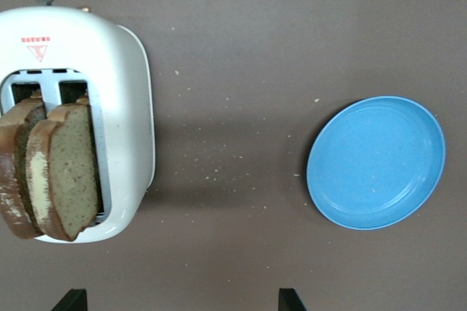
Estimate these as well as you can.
### Could a parallel gripper set to 300 mm close around the blue plate? Write 1 for yes and 0 for no.
1

### Which is farther out, the blue plate or the tan bread slice @ [61, 156]?
the blue plate

### Based on this photo, what's the distance between the tan bread slice @ [61, 156] and the blue plate @ [377, 159]? Roughly is fine.
430 mm

